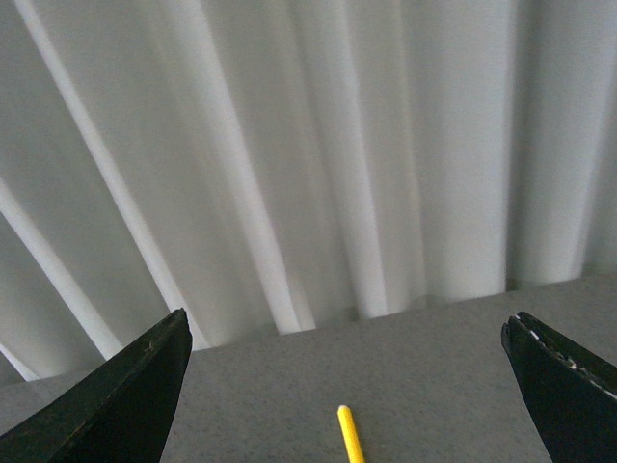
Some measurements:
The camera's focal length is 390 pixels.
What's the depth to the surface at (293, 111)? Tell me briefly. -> Relative to the camera, the surface at (293, 111) sits at a depth of 48.9 centimetres.
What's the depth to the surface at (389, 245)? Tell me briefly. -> Relative to the camera, the surface at (389, 245) sits at a depth of 56.2 centimetres.
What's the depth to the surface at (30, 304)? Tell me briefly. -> Relative to the camera, the surface at (30, 304) sits at a depth of 63.0 centimetres.
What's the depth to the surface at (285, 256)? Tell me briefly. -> Relative to the camera, the surface at (285, 256) sits at a depth of 55.9 centimetres.
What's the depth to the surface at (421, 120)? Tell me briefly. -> Relative to the camera, the surface at (421, 120) sits at a depth of 49.7 centimetres.
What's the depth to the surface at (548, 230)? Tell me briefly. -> Relative to the camera, the surface at (548, 230) sits at a depth of 56.7 centimetres.
